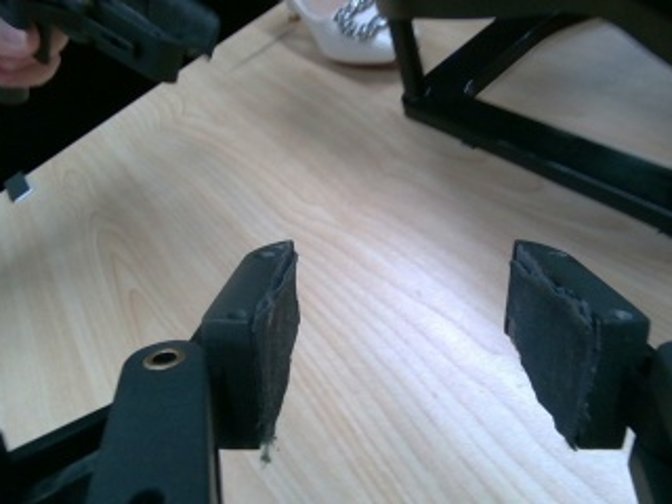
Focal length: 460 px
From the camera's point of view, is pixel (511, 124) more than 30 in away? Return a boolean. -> False
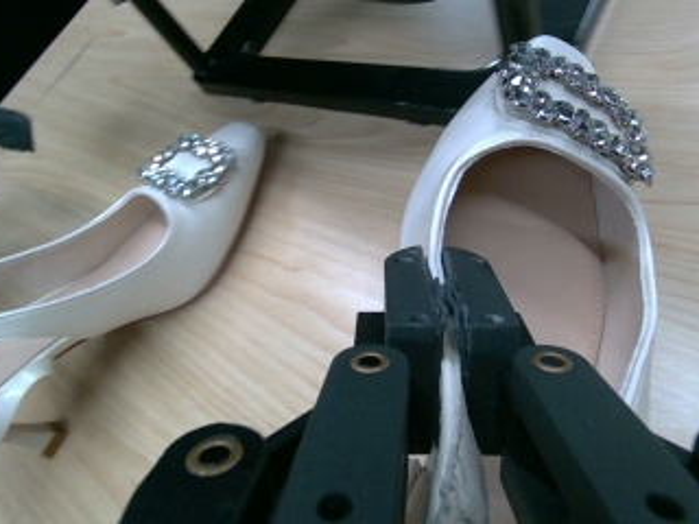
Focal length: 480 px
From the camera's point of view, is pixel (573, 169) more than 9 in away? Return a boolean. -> False
